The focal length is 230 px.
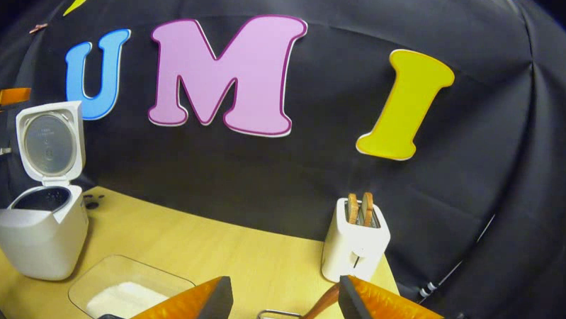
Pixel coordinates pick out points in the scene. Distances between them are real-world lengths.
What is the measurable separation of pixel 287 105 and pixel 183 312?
1.477 ft

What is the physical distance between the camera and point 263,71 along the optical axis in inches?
17.13

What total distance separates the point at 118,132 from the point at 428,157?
84.0 cm

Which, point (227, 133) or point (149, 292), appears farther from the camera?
point (227, 133)

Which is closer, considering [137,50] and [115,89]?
[137,50]

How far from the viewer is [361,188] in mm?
559

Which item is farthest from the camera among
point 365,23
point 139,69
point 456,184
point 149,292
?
point 456,184

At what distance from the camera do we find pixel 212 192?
0.60 meters

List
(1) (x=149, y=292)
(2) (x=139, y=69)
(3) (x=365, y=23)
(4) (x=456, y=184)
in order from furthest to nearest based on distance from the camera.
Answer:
1. (4) (x=456, y=184)
2. (2) (x=139, y=69)
3. (3) (x=365, y=23)
4. (1) (x=149, y=292)

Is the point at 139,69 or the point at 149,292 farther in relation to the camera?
the point at 139,69

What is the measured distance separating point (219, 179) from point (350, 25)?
1.717 feet

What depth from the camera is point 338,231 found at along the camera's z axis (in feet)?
1.39

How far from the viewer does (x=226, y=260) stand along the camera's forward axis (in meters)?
0.48

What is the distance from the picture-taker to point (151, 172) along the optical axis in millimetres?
583

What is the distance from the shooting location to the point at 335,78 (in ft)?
1.45

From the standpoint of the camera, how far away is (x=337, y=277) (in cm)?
42.9

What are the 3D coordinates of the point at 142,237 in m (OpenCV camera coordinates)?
(-0.390, 0.232, 0.502)

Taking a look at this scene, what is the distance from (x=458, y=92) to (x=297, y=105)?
398mm

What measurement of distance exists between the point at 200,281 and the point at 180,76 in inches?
20.12

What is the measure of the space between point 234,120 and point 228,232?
356 millimetres

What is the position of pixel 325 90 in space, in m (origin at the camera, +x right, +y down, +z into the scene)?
(0.088, -0.166, 0.454)

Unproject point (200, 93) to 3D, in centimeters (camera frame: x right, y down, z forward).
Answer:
(-17.9, -16.8, 46.2)

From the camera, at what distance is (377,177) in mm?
542
